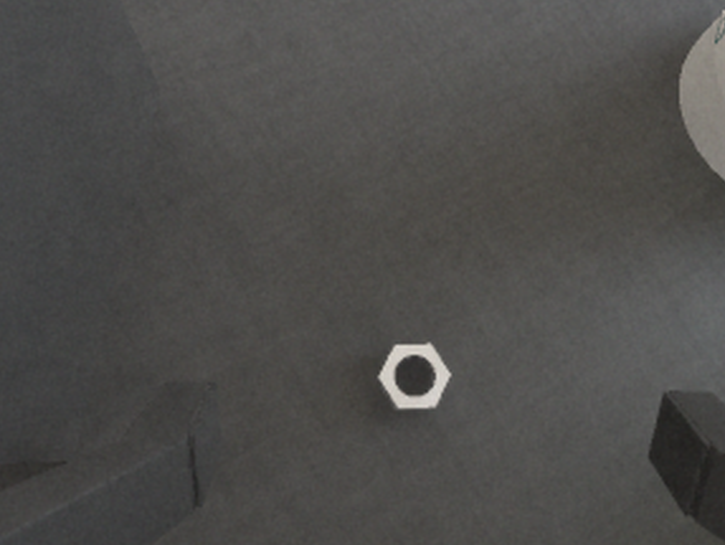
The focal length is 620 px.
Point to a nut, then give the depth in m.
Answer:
(432, 368), 0.128 m

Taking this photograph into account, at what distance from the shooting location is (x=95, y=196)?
119 millimetres

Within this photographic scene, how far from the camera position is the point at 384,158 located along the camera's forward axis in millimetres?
147

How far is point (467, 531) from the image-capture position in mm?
124

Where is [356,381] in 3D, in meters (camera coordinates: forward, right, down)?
(0.132, -0.001, 0.023)

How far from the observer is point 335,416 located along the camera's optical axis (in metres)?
0.13

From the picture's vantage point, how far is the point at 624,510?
0.13m

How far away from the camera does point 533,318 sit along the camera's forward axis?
13.8cm

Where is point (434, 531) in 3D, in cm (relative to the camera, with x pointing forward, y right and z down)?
(12.4, 1.5, 5.2)

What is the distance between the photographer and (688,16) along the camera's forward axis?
163 millimetres

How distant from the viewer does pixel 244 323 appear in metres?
0.13
